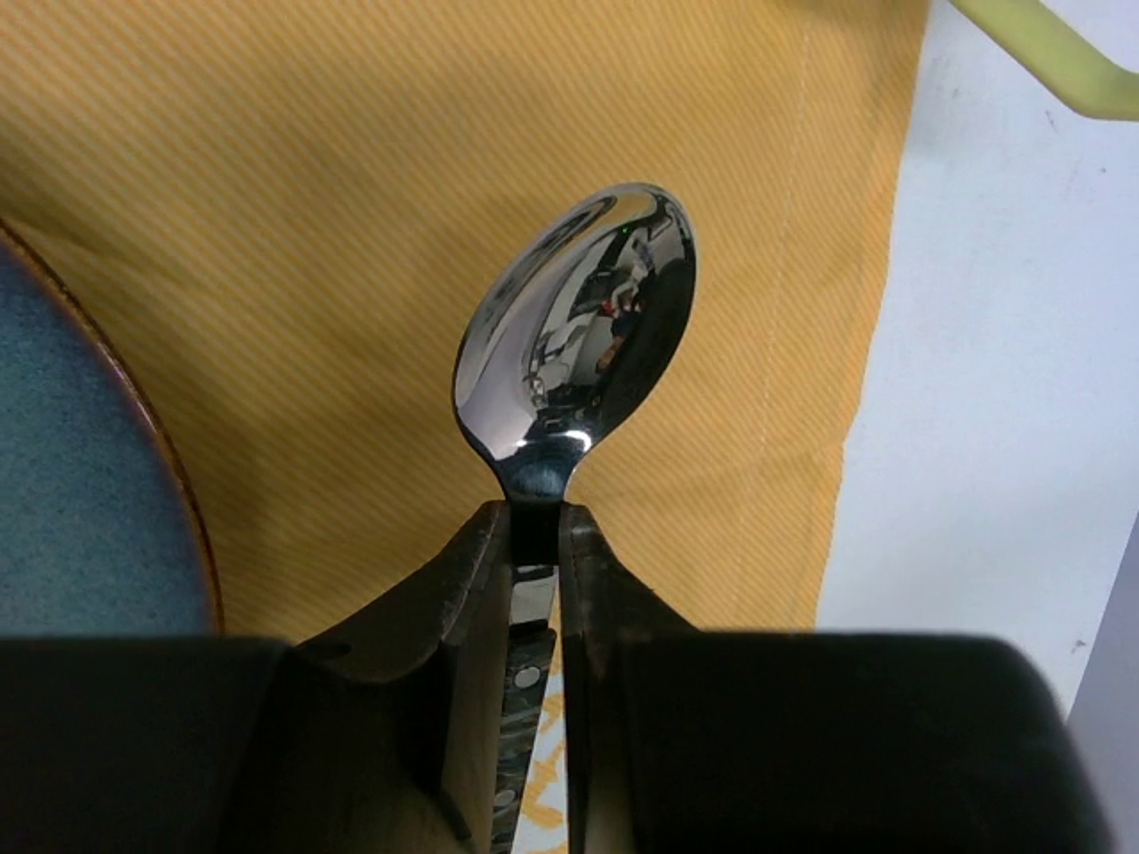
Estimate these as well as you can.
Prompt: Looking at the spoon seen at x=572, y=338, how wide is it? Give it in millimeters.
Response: Just about 33 millimeters.

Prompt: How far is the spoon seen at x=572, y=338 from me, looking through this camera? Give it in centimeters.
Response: Close to 11.4 centimeters.

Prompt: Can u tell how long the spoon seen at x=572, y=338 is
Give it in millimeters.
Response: I make the spoon seen at x=572, y=338 about 56 millimeters.

